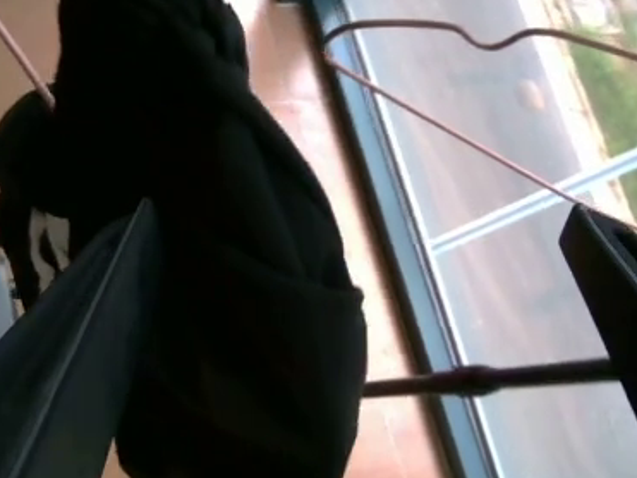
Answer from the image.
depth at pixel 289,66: 1.41 meters
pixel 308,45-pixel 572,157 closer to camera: pixel 572,157
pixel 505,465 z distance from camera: 1.40 meters
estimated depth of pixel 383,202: 1.41 meters
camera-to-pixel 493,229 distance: 1.31 meters
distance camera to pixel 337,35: 1.48 meters
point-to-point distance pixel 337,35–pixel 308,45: 0.10 meters
